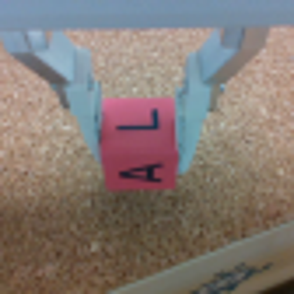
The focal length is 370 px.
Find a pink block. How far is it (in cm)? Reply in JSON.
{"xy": [148, 141], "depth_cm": 16.9}
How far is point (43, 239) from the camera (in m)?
0.19
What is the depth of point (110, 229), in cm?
19.7
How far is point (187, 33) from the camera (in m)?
0.29
